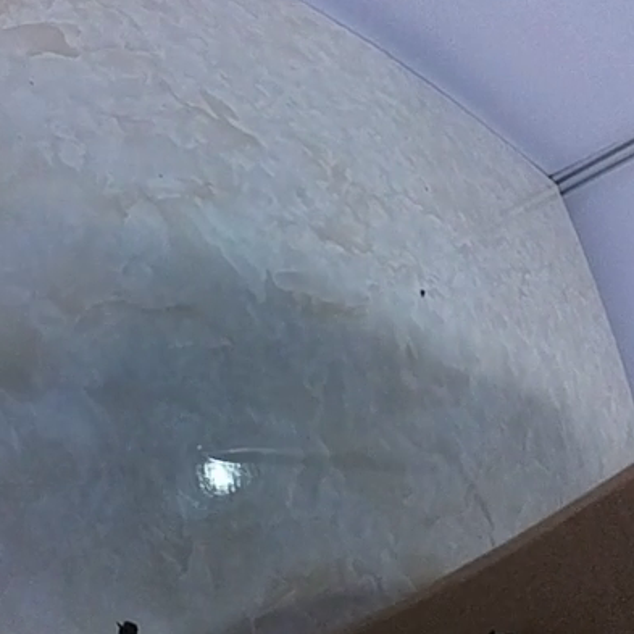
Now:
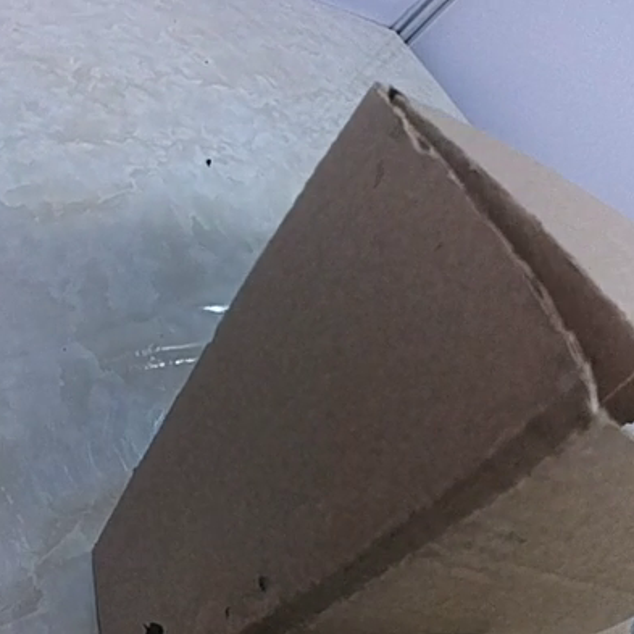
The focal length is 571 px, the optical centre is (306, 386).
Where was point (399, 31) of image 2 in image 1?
[557, 182]
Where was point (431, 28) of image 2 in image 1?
[587, 187]
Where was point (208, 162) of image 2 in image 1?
[422, 292]
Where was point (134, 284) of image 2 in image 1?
[362, 393]
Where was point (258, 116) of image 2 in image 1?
[458, 256]
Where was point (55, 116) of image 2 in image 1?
[318, 210]
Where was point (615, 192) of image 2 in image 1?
out of view
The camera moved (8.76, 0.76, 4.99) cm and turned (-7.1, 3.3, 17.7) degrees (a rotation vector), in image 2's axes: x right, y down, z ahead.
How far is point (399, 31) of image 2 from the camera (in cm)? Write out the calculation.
In image 1: (557, 182)
Lens distortion: too large to triangulate
Depth by eye: about 76.9 cm
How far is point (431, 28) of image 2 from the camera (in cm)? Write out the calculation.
In image 1: (587, 187)
Lens distortion: too large to triangulate
Depth by eye: about 76.1 cm
